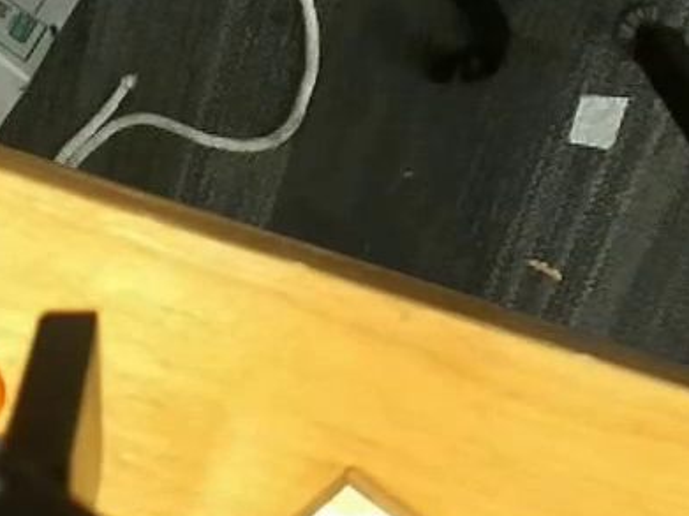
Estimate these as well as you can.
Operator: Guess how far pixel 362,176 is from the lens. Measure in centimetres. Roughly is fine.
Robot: It's roughly 143 centimetres from the lens.
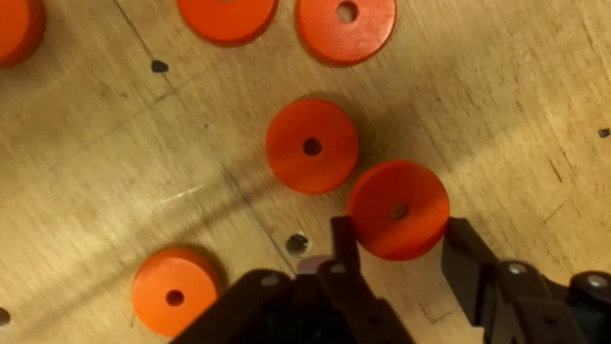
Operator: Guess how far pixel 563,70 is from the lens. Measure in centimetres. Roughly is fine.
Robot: It's roughly 18 centimetres from the lens.
